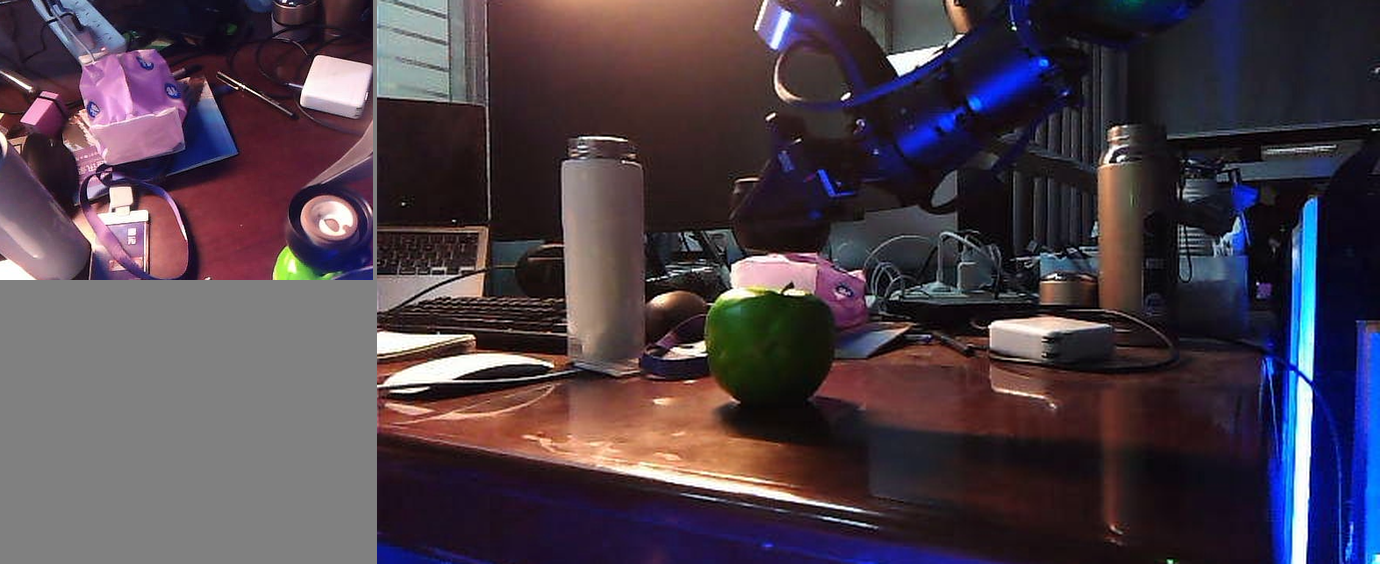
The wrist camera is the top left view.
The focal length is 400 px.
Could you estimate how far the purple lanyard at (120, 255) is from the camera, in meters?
0.425 meters
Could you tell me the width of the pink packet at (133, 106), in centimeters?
12.1 centimeters
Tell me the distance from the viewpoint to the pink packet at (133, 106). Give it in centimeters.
43.4 centimeters
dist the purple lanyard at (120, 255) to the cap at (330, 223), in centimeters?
23.3 centimeters
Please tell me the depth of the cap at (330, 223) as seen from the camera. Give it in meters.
0.298 meters
